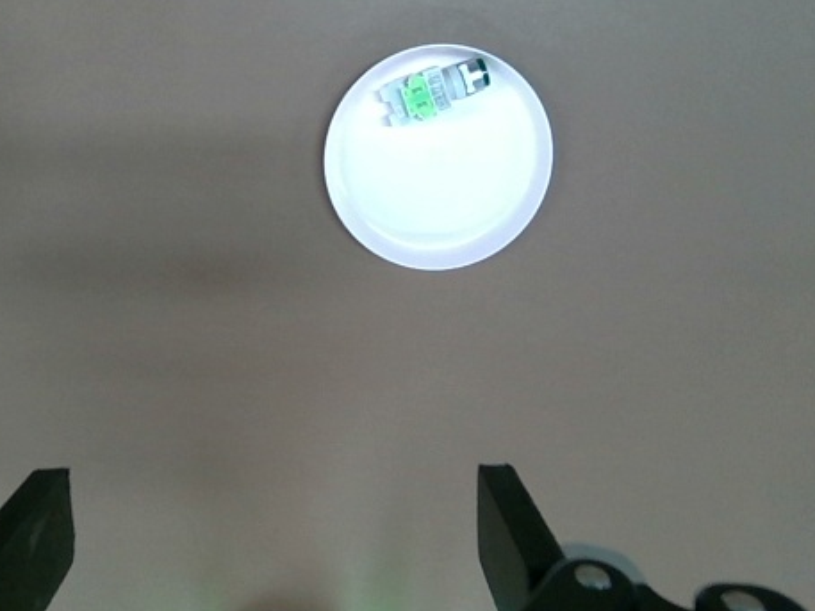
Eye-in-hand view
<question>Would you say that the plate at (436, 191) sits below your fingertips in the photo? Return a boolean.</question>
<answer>false</answer>
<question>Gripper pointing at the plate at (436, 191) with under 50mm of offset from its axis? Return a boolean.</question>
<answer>false</answer>
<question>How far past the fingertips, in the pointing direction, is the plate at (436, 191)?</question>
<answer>~42.1cm</answer>
